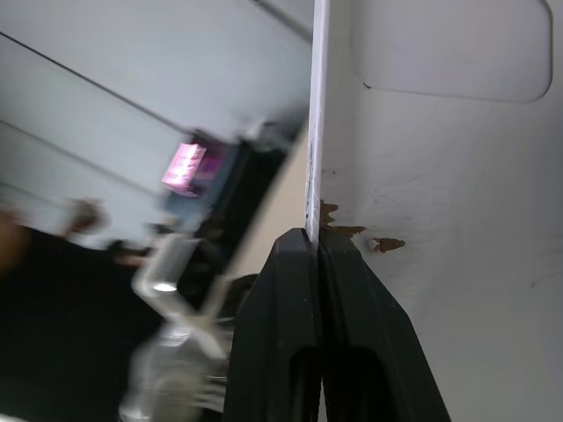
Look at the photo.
the surface at x=142, y=277 / the surface at x=289, y=288 distance (centimetres) ... 17.7
excess range of the surface at x=142, y=277 relative to the surface at x=549, y=59 (centimetres) ... 8.8
depth at the surface at x=407, y=323 (centimetres) ... 6.5
point-to-point distance the surface at x=312, y=253–the surface at x=549, y=59 (centimetres) ... 12.8
the surface at x=346, y=282 depth (centimetres) ... 7.0
the surface at x=289, y=288 depth estimate (centimetres) ... 6.8
the surface at x=395, y=309 distance from viewpoint (centimetres) ... 6.7
